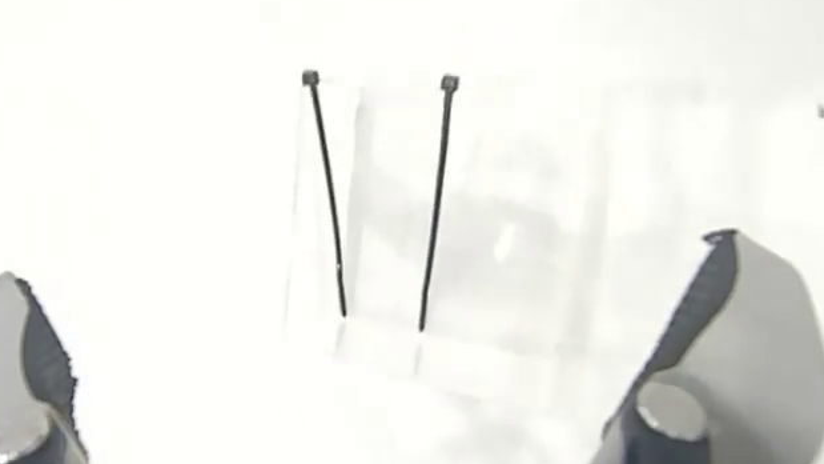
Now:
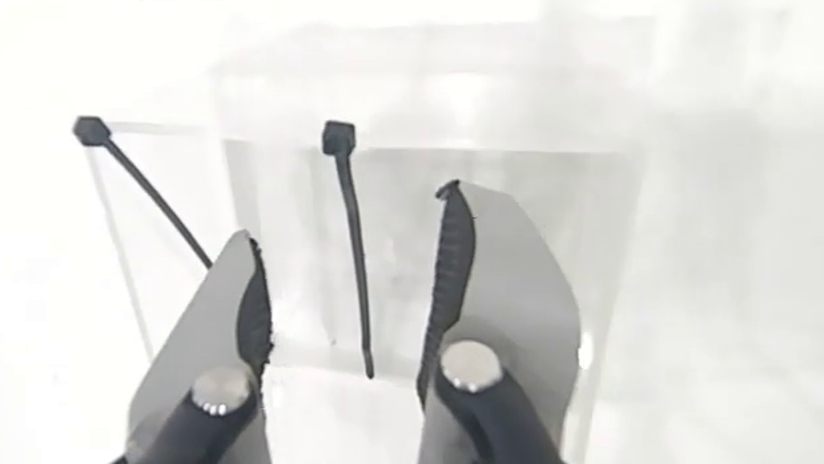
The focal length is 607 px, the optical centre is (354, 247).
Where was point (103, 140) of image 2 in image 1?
[312, 87]
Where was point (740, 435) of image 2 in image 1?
hidden
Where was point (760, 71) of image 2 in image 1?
[692, 116]
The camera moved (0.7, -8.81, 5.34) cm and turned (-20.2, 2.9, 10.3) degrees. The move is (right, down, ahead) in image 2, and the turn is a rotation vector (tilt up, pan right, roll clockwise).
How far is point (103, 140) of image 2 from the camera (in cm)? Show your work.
In image 1: (312, 87)
Lens distortion: small
Without the rotation = (312, 87) rotated by (20.2, -2.9, -10.3) degrees = (216, -162)
Disparity in y = -162 - 140 = -302 px
Pixels from centre = -162 - 247 = -409 px
Depth = (focal length * move down - pixels from centre * move ahead) / disparity = (607 * (-8.81) - (-409) * 5.34) / (-302) = (-5347.67 - (-2184.06)) / (-302) = -3163.61 / (-302) = 10.5 cm
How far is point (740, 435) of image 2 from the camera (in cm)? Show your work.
In image 1: hidden, so can't triangulate
Depth by eye ~ 14.9 cm
